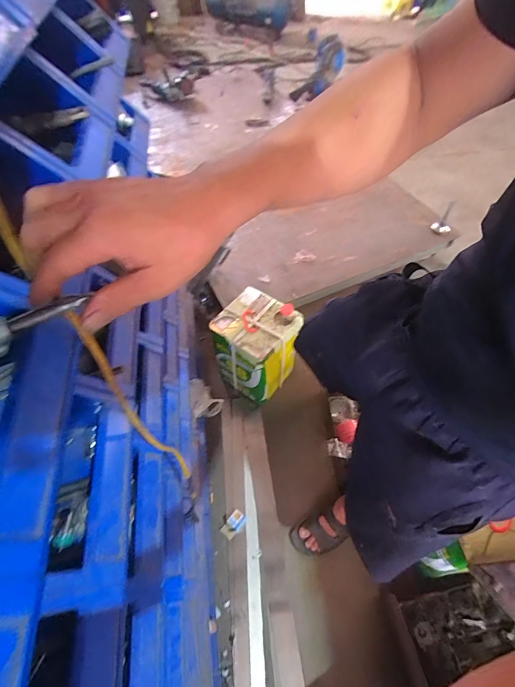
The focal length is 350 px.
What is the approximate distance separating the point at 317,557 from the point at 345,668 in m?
0.259

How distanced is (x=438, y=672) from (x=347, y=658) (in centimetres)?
25.3

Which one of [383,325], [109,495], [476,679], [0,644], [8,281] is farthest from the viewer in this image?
[383,325]

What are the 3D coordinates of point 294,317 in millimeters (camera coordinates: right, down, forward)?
(129, -91, 1197)

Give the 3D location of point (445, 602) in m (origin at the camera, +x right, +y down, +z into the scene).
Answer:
(0.535, 0.738, 0.997)

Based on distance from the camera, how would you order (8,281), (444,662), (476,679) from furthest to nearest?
1. (444,662)
2. (8,281)
3. (476,679)

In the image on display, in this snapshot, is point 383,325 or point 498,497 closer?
point 498,497

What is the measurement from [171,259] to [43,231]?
0.091 meters

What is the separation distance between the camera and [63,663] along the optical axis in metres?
0.353

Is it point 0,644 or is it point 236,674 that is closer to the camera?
point 0,644

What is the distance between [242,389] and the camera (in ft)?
4.410

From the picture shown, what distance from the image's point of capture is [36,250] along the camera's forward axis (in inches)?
9.82

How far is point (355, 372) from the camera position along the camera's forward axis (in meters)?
0.635

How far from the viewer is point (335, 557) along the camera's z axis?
107.9cm

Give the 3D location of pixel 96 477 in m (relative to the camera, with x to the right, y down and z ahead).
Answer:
(-0.183, 0.153, 0.400)

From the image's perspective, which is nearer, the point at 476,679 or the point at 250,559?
the point at 476,679

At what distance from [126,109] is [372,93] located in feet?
2.585

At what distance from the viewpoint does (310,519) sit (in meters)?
1.147

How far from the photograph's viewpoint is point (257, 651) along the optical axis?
984mm

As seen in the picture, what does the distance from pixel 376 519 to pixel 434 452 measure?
0.240m

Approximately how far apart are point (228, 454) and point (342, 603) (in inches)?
23.75

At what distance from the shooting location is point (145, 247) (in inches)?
9.10

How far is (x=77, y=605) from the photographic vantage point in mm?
321
